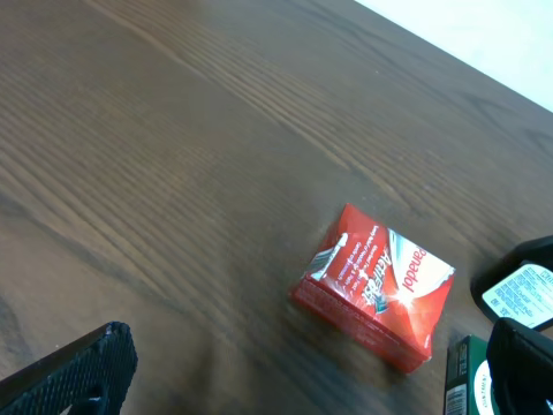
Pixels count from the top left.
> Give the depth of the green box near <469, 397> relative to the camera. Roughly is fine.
approximately 8 inches
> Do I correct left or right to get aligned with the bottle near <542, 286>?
right
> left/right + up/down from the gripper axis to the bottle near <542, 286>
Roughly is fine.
6 inches right, 3 inches down
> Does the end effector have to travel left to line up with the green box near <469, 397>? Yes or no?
no
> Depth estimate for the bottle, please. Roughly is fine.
approximately 9 inches
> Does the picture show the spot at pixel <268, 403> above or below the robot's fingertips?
below
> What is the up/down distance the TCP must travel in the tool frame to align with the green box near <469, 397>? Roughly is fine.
4 inches down
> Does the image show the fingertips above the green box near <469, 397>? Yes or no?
yes
